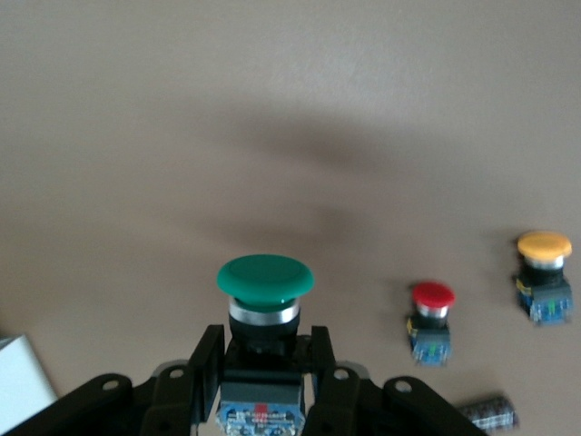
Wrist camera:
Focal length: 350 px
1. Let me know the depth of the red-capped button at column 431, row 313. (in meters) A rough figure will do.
0.33 m.
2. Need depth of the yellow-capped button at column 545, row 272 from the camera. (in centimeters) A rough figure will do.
31 cm.
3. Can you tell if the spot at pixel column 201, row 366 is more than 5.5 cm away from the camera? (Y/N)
Y.
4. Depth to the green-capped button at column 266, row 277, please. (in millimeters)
153 mm.
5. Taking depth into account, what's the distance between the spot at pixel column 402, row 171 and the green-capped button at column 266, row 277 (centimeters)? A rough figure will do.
21 cm.
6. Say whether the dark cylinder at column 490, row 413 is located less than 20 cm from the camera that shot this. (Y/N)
N.
